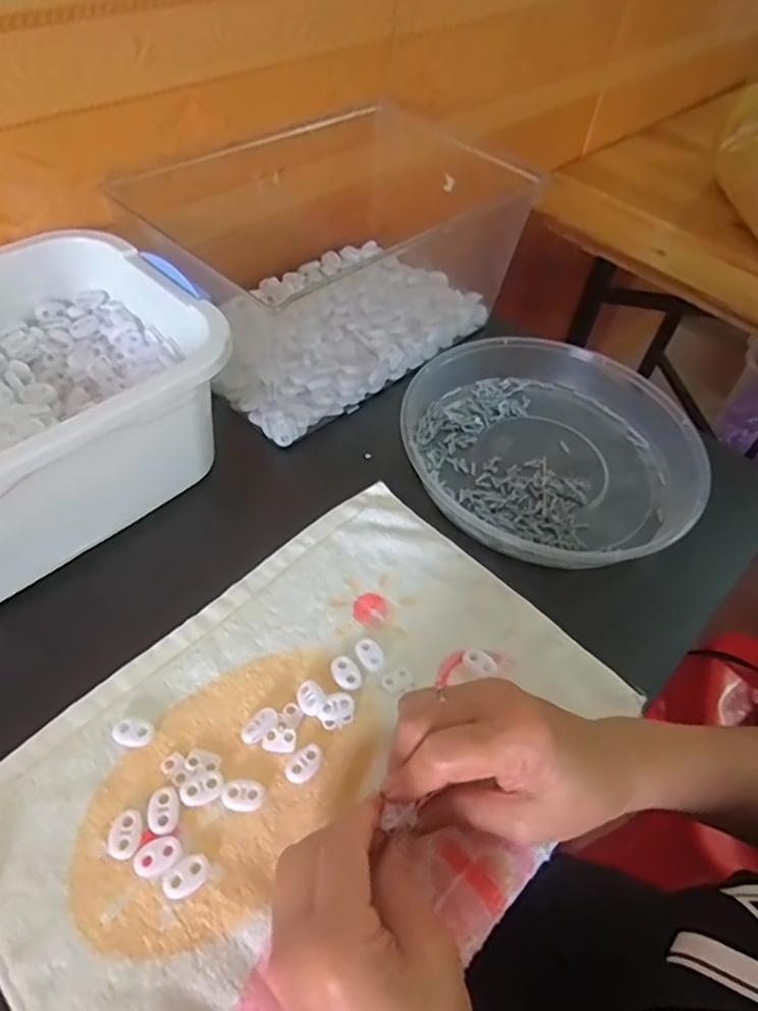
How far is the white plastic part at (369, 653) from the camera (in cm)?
38.9
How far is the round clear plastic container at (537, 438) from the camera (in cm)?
50.7
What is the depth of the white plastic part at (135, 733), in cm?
34.6
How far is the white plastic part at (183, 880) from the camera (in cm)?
30.6
